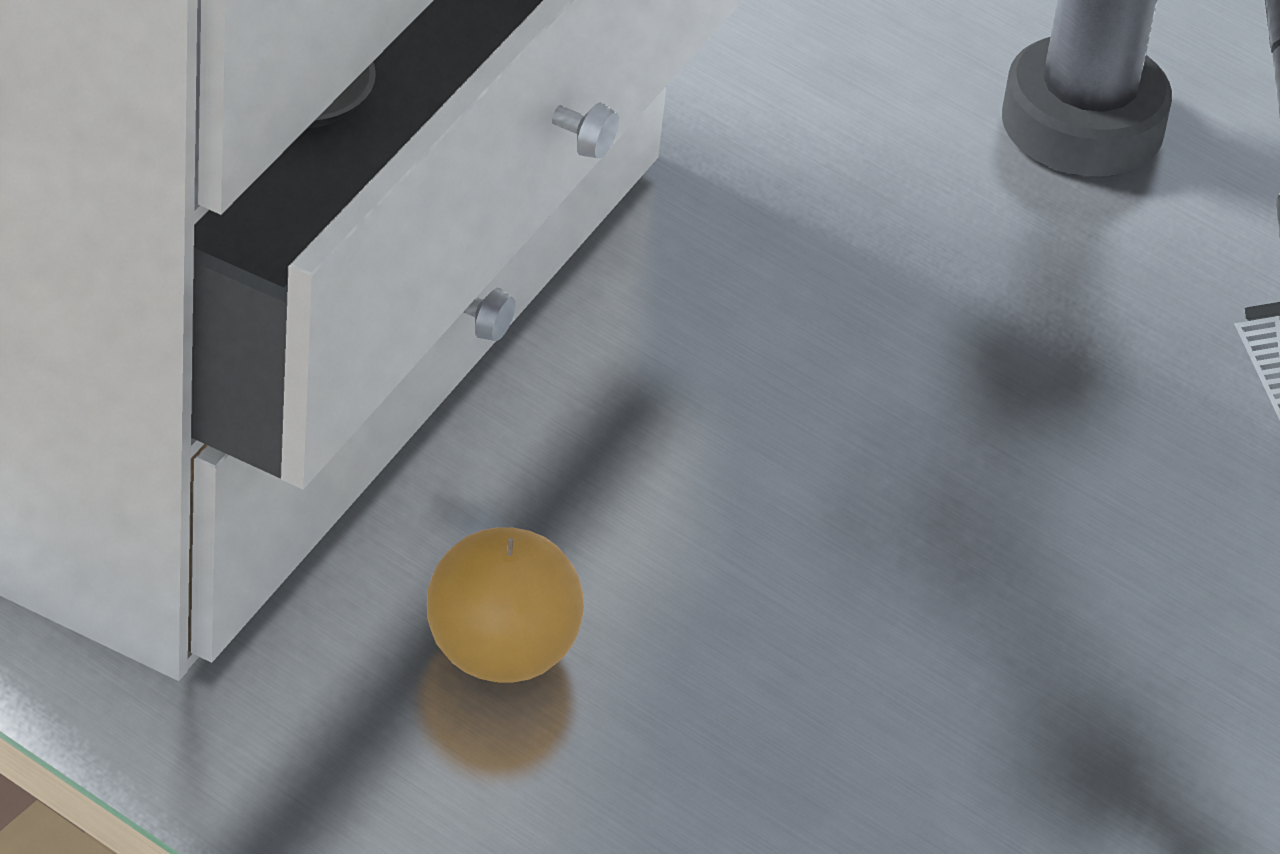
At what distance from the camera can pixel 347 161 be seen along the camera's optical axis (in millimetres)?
2176

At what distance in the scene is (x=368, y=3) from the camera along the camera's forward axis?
1976mm

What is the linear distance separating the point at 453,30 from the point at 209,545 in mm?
340

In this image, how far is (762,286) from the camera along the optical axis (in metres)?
2.37

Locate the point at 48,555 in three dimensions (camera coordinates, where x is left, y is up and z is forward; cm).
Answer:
(28.7, -6.2, 211.7)

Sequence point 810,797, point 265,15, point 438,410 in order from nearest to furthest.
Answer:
point 265,15 < point 810,797 < point 438,410

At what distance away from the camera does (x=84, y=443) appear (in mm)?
2050

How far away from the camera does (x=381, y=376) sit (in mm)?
2041

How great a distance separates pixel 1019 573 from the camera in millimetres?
2227

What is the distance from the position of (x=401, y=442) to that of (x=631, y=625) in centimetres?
16.1

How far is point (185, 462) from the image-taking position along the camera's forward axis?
2026mm

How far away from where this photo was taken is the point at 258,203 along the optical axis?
2148 mm

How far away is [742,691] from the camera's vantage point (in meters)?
2.15

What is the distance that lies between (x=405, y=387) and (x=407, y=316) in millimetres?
175

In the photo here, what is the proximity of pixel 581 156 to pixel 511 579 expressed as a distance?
0.728ft

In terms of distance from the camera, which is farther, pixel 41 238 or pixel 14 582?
pixel 14 582

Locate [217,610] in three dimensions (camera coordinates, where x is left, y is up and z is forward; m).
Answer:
(0.204, -0.089, 2.103)

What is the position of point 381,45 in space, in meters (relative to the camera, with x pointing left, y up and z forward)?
(0.119, 0.176, 2.009)

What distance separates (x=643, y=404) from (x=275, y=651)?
264mm

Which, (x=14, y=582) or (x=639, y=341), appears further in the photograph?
(x=639, y=341)

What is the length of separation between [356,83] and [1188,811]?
0.55 m

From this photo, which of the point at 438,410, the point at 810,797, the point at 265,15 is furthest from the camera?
the point at 438,410

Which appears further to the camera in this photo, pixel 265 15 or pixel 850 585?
pixel 850 585
